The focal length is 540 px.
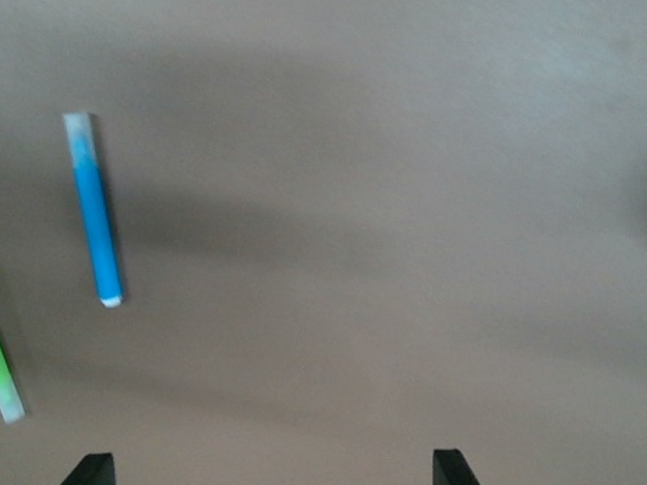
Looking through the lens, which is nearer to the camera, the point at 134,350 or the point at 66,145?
the point at 66,145

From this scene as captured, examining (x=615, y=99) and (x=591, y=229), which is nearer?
(x=615, y=99)

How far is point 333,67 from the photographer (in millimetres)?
326

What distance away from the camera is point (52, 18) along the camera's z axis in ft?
1.078

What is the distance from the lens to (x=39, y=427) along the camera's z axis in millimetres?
427

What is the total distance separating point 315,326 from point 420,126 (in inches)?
6.01

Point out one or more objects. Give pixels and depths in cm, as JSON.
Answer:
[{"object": "blue marker", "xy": [94, 208], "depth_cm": 35.1}]

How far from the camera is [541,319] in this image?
0.365m

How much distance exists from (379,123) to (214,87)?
4.11 inches

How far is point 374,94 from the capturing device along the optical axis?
329 millimetres

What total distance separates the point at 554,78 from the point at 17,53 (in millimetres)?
327

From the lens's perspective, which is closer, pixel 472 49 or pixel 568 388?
pixel 472 49

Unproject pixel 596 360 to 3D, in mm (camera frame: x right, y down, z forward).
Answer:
(188, 82, 371)

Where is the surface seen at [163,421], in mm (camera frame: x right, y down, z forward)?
(-126, 141, 415)

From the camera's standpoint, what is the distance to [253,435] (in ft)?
1.356

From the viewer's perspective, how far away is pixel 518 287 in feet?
1.180

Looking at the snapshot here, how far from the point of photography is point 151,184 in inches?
14.03

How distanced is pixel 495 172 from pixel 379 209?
75 millimetres
